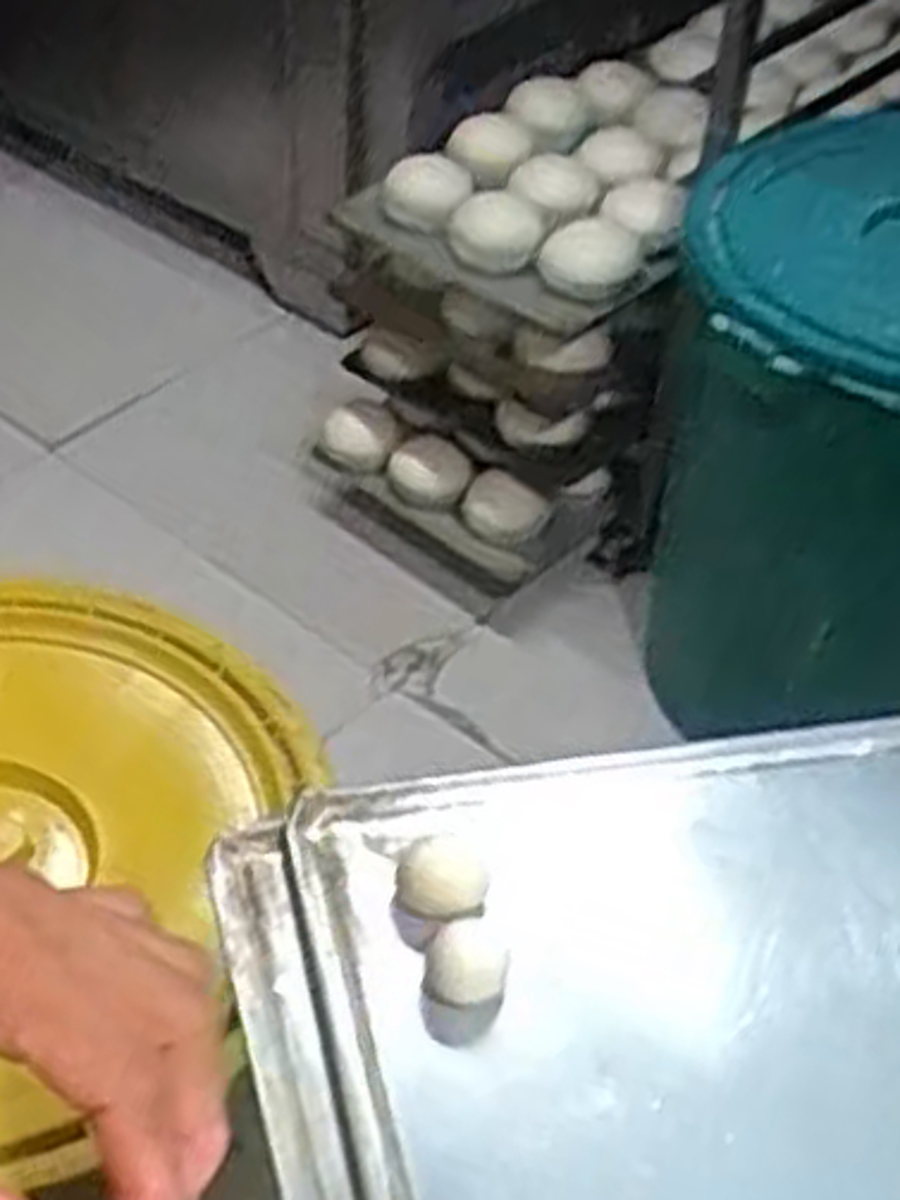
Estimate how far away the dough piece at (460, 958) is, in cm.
47.1
